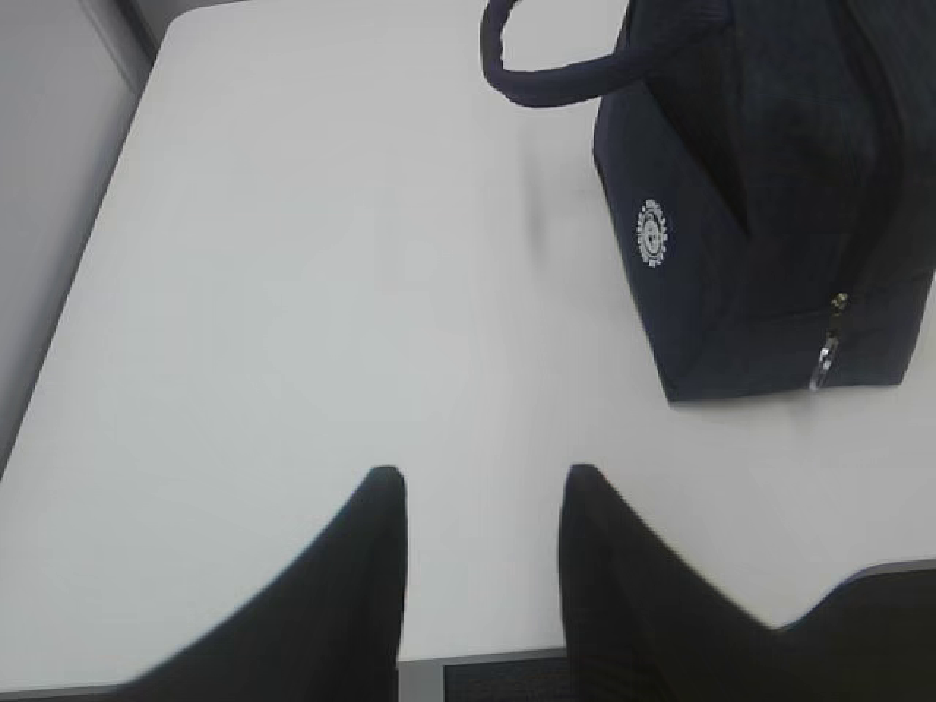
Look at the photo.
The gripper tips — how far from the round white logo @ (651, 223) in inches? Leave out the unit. 11
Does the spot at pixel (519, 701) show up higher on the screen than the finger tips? no
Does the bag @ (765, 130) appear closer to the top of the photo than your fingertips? yes
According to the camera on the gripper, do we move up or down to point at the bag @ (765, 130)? up
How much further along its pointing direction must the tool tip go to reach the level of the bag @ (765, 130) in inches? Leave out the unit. 7
